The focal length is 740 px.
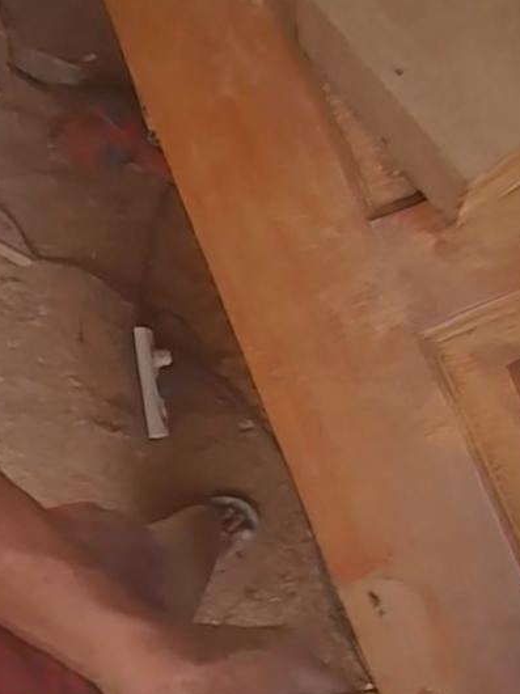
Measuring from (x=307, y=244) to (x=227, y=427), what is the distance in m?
0.857

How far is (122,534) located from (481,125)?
397 mm

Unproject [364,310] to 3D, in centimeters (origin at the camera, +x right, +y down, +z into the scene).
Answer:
(6.1, -2.1, 42.5)

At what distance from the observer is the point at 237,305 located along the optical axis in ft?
1.445

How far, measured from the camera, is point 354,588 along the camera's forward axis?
395 millimetres

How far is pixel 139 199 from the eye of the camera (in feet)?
4.325

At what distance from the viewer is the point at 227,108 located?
1.515 feet

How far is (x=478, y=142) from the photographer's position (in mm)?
377

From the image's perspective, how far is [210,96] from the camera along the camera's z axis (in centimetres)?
46.8

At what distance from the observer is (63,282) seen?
135.0cm

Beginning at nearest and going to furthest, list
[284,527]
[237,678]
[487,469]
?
[237,678]
[487,469]
[284,527]

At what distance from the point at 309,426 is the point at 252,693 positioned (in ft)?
0.466

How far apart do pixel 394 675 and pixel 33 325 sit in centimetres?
108.5

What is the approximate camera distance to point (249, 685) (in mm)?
368

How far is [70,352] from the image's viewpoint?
1.330m

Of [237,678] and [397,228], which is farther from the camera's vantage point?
[397,228]

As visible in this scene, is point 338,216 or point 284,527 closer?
point 338,216

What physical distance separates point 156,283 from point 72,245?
0.192 m

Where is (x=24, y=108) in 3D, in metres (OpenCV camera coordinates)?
(-0.438, -0.444, 1.416)

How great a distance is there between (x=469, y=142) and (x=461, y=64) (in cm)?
4.9

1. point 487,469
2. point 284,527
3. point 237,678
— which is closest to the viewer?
point 237,678

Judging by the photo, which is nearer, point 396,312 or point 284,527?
point 396,312

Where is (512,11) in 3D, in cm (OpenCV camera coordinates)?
(13.7, -18.1, 39.9)
